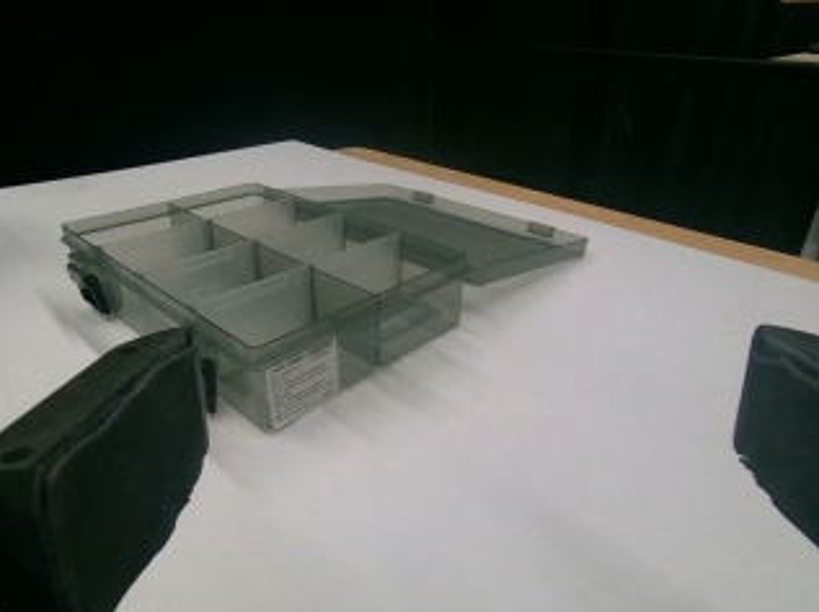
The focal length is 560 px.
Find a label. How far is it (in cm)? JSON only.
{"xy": [303, 380], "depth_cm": 22.6}
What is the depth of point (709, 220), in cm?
151.9
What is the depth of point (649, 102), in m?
1.432
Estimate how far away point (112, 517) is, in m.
0.063
